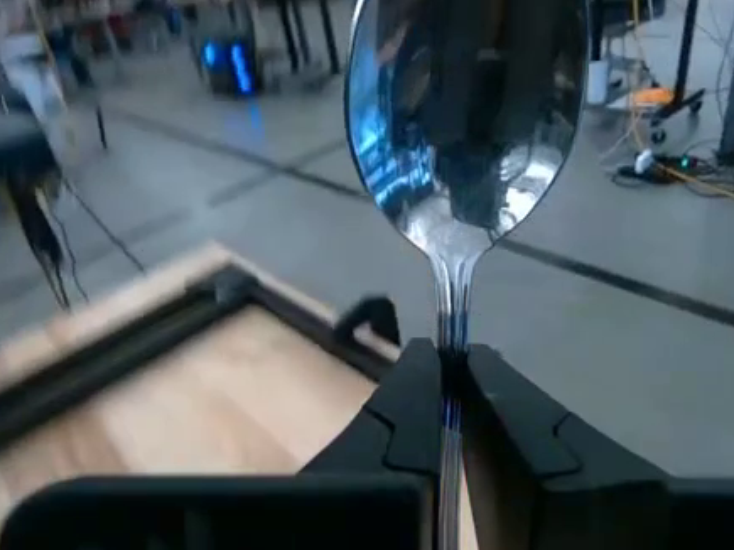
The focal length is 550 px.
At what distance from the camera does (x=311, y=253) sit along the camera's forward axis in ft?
8.21

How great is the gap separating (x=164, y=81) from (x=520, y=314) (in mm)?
4703

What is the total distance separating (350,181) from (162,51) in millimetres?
2981

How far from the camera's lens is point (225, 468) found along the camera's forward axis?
440mm

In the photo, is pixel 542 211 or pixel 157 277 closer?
pixel 157 277

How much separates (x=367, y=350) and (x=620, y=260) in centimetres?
186.7

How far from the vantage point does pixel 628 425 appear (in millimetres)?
1442

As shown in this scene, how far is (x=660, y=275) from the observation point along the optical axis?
6.440ft

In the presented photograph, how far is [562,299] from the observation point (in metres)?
1.94

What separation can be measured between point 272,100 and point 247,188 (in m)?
1.86

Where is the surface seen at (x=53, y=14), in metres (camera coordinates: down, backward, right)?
(-2.104, -4.545, -2.522)

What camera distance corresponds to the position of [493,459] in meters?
0.07

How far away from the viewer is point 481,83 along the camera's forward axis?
0.09 m

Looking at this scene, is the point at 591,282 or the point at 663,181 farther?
the point at 663,181

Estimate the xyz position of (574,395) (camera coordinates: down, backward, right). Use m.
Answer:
(0.351, -1.564, 0.606)

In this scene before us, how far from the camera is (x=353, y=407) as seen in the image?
18.60 inches

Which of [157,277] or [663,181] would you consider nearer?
[157,277]

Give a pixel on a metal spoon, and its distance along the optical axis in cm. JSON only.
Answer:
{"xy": [468, 110], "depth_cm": 9.1}
